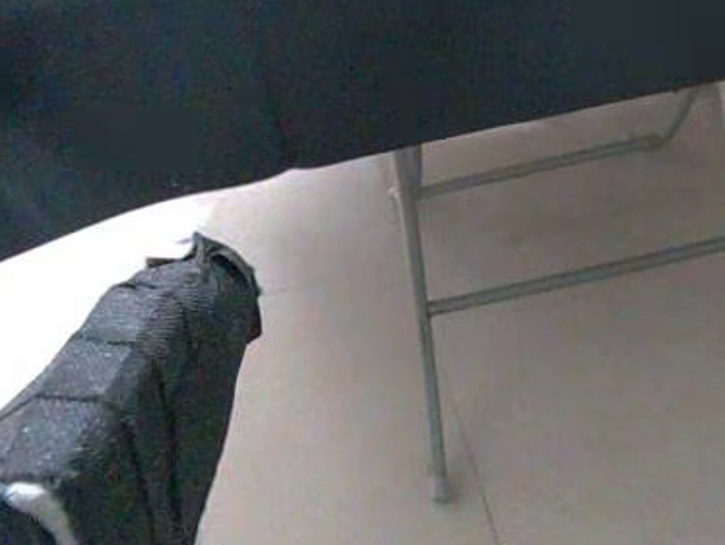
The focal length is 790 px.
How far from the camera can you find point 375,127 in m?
0.35

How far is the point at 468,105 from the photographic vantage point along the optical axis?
349 millimetres

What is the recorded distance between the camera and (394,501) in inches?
36.43

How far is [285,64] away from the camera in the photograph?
0.34 metres

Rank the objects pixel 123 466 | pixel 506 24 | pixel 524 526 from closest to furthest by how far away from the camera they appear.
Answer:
pixel 123 466 < pixel 506 24 < pixel 524 526

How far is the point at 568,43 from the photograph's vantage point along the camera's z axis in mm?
331

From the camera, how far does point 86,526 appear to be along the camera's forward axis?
67 millimetres

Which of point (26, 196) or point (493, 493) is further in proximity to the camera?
point (493, 493)

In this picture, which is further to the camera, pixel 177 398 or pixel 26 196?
pixel 26 196

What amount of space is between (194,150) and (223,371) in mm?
282

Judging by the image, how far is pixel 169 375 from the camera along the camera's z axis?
7.9cm

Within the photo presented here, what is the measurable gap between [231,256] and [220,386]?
0.65 inches

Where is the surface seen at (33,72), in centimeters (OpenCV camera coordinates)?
(-13.7, -8.4, 33.8)

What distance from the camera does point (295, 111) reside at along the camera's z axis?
34.9 centimetres

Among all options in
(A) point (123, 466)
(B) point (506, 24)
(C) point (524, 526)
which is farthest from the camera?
(C) point (524, 526)

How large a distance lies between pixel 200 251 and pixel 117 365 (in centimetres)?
2.6

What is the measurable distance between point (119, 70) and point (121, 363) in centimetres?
29.1

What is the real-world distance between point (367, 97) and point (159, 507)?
28.6 centimetres

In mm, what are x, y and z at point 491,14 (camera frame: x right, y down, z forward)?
(55, -110, 323)

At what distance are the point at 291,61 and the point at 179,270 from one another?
0.26 metres

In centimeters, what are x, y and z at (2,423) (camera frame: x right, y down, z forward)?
(-3.0, 1.2, 7.0)

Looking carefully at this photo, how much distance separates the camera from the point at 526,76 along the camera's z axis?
0.34 meters
